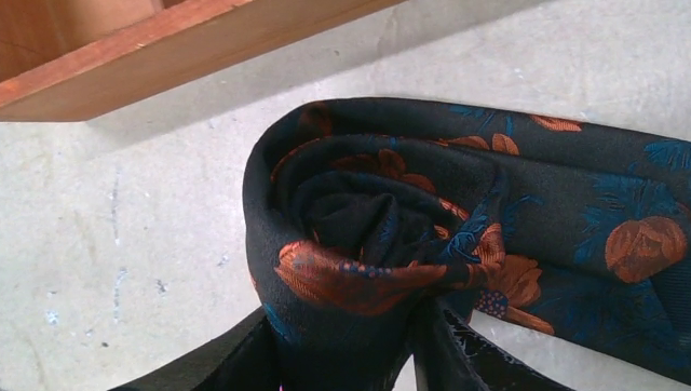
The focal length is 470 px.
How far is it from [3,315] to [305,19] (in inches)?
8.89

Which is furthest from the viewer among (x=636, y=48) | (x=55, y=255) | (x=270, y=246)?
(x=55, y=255)

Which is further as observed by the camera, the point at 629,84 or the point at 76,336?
the point at 76,336

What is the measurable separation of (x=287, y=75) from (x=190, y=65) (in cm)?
3.5

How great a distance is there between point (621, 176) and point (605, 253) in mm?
25

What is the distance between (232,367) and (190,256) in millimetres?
129

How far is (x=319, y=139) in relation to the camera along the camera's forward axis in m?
0.151

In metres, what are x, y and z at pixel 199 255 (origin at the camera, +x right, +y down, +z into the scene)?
(-0.064, 0.027, 0.208)

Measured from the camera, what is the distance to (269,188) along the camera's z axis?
12.7 cm

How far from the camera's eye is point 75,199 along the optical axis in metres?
0.225

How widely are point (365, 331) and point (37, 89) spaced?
13.4 centimetres

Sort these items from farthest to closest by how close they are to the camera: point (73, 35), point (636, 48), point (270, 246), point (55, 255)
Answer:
1. point (55, 255)
2. point (73, 35)
3. point (636, 48)
4. point (270, 246)

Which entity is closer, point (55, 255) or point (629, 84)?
point (629, 84)

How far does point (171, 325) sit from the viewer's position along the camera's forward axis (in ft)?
0.717

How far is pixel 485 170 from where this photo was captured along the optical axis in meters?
0.150

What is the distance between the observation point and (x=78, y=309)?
235 millimetres

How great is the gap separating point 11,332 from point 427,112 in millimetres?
246

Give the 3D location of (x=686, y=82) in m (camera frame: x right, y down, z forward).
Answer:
(0.108, -0.036, 0.140)

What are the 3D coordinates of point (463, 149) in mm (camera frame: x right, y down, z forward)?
(40, -15, 155)

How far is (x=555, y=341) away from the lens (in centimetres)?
16.3

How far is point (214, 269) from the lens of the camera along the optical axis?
0.206 meters

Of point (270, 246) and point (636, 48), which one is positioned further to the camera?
point (636, 48)

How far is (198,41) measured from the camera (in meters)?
0.153
